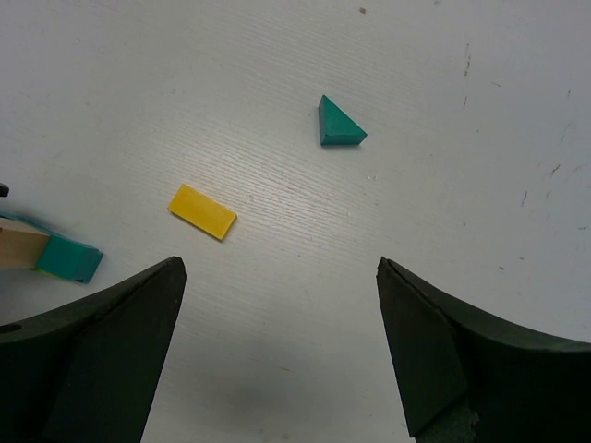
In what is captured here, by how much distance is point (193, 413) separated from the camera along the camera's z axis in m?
0.282

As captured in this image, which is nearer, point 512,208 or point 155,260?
point 155,260

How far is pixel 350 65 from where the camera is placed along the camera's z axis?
1.066ft

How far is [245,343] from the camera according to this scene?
292mm

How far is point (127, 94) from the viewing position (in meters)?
0.302

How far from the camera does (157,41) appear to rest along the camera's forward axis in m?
0.309

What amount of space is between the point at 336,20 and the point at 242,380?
1.064 feet

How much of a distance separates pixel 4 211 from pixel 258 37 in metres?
0.254

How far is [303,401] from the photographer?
0.958 feet

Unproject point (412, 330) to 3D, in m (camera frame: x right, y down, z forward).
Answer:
(0.034, 0.031, 0.107)

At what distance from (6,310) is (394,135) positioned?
347mm

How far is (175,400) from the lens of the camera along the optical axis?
28.2cm

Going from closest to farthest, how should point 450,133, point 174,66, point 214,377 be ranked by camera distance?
point 214,377 < point 174,66 < point 450,133

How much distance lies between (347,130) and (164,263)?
0.206 m

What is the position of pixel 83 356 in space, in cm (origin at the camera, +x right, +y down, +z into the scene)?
(-4.7, 2.9, 7.9)

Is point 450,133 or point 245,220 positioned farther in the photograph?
point 450,133

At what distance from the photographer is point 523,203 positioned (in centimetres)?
32.9

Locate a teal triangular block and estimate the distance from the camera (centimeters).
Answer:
[339,123], 29.3 centimeters
